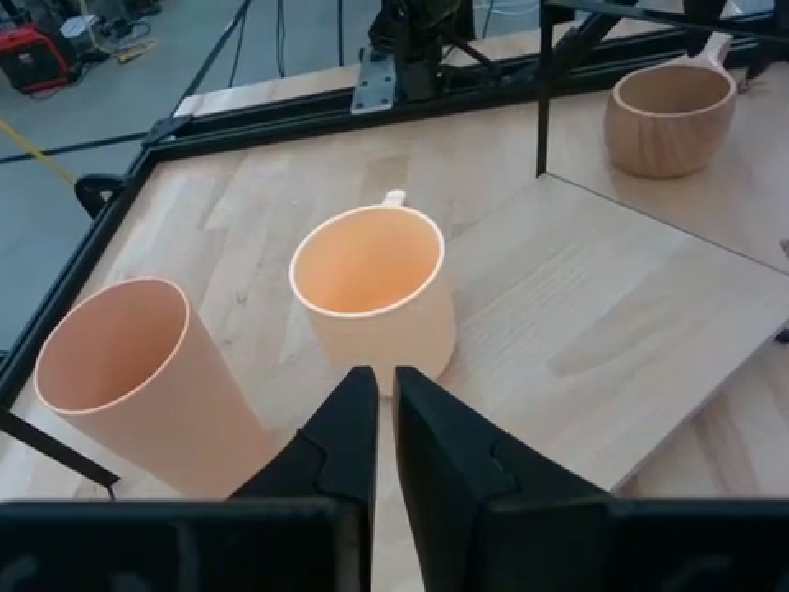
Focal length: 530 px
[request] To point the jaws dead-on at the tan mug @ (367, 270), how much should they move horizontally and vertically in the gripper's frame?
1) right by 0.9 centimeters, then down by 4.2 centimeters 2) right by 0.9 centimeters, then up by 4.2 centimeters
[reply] 1) right by 0.9 centimeters, then down by 4.2 centimeters
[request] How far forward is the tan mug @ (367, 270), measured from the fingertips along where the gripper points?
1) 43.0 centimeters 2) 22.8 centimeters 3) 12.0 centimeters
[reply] 2) 22.8 centimeters
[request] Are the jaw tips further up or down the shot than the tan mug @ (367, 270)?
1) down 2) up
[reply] 1) down
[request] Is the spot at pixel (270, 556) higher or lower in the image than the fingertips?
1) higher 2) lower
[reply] 2) lower
